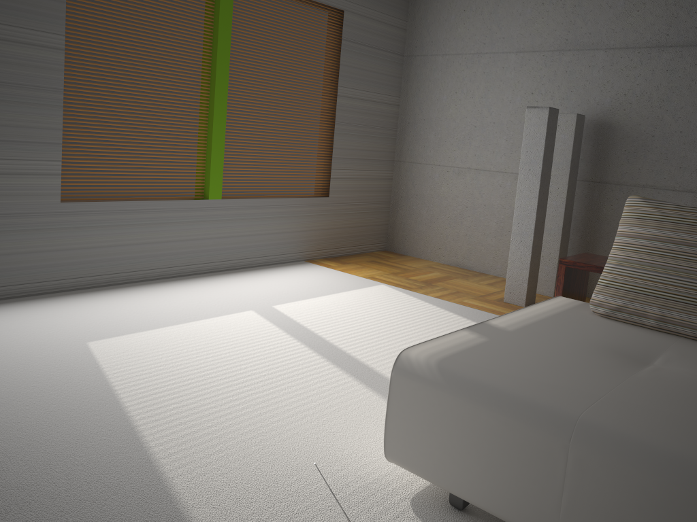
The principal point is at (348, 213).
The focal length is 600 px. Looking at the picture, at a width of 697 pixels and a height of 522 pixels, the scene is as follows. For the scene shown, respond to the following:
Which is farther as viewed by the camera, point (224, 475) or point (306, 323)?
point (306, 323)

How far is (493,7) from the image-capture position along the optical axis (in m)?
6.25

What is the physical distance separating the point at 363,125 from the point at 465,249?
5.77 ft

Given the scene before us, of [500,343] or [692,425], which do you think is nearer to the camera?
[692,425]

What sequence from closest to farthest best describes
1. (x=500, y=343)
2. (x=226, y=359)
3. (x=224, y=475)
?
(x=224, y=475), (x=500, y=343), (x=226, y=359)

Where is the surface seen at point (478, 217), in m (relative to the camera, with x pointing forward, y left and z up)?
(6.44, -1.39, -0.05)

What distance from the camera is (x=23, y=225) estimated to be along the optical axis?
163 inches

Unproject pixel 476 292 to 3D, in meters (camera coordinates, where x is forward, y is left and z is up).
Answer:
(5.50, -1.17, -0.73)

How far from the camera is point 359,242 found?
271 inches

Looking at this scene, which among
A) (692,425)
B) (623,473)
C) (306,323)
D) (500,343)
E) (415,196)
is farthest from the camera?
(415,196)

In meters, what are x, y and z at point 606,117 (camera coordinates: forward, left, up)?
(5.53, -2.37, 0.87)

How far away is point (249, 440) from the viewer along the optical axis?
2517mm

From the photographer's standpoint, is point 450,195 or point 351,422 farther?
point 450,195

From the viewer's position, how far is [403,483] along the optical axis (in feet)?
7.52

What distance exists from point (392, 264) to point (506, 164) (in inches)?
62.5

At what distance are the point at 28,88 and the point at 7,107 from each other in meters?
0.19

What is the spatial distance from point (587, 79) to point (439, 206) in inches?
80.2

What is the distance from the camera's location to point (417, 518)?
6.84 ft

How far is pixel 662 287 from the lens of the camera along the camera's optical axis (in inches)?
110

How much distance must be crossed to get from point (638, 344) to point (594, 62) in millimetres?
3735

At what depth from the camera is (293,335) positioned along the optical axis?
389cm

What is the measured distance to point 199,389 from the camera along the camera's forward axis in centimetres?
297

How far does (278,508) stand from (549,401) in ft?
3.24
